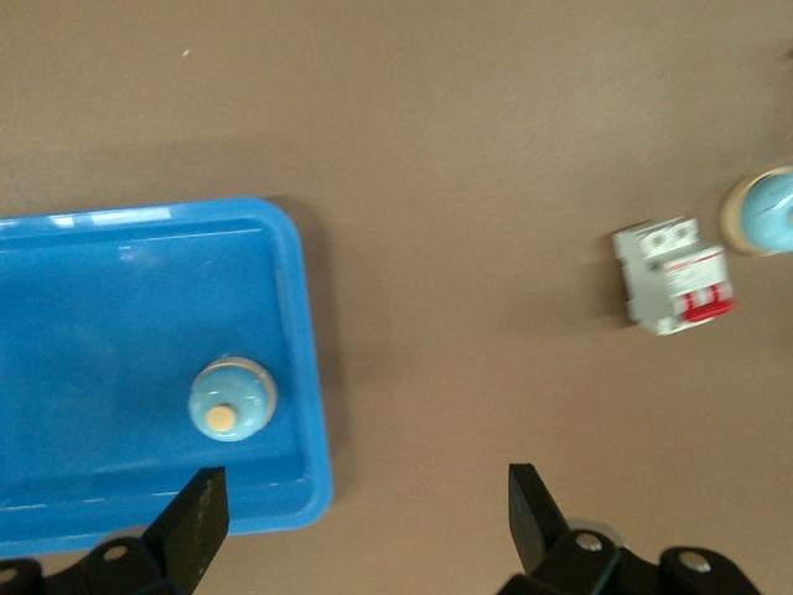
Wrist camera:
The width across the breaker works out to 6.9 cm.
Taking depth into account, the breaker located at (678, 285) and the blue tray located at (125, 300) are 39.8 cm apart.
